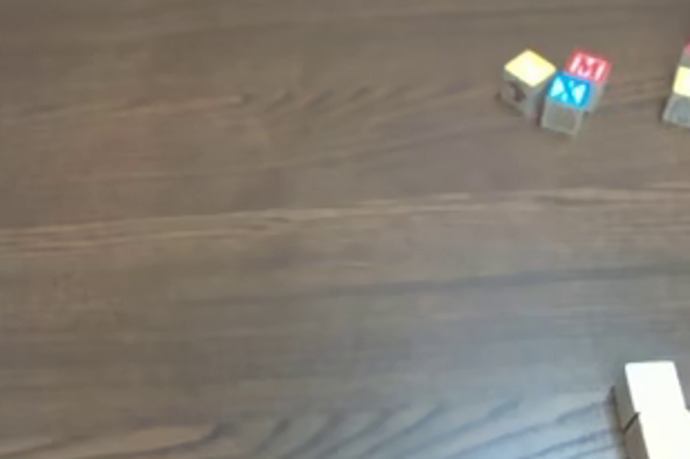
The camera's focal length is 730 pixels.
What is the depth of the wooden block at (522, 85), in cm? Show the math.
Real span ≈ 4.2 cm
Edge pixels: (513, 105), (538, 55)
Apparent span = sqrt((538 - 513)^2 + (105 - 55)^2) = 56 px
Depth = focal length * real span / apparent span = 730 * 4.2 / 56 = 54.8 cm
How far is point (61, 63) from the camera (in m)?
0.59
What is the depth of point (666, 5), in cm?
65.1
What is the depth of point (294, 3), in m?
0.63
